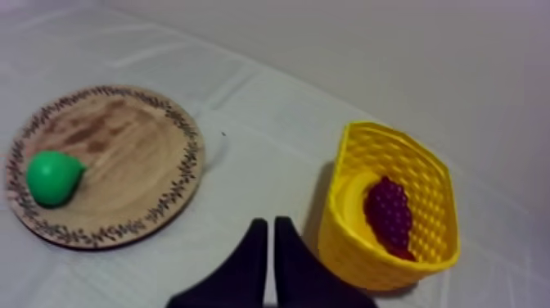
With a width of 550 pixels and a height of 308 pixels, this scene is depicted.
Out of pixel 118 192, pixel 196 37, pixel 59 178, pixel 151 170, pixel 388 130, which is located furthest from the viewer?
pixel 196 37

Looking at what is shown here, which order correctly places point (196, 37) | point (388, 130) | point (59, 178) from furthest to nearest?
point (196, 37), point (388, 130), point (59, 178)

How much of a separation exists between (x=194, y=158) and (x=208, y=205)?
0.072 m

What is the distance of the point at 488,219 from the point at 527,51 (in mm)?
352

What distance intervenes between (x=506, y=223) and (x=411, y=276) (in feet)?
1.350

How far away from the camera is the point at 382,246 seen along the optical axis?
424 mm

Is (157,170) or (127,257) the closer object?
(127,257)

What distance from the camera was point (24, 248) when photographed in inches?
10.70

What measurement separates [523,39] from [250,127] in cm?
56.2

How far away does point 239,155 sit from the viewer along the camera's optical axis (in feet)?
1.561

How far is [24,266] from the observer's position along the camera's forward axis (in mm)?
259

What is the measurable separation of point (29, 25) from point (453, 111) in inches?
40.26

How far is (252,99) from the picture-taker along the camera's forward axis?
57.8 centimetres

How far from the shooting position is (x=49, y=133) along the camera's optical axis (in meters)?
0.386

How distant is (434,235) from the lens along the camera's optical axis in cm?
39.3

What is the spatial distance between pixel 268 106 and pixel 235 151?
139 millimetres

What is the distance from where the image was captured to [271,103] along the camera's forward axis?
1.921 ft

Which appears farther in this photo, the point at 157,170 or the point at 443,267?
the point at 157,170

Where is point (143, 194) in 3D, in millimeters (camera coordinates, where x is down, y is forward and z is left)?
(50, 373, 177)

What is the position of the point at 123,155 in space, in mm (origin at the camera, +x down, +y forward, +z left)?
(0, 408, 225)

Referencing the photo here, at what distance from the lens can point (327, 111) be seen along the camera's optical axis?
2.032ft

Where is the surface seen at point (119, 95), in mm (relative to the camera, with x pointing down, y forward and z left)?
(-100, 478, 275)

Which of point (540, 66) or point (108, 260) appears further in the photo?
point (540, 66)
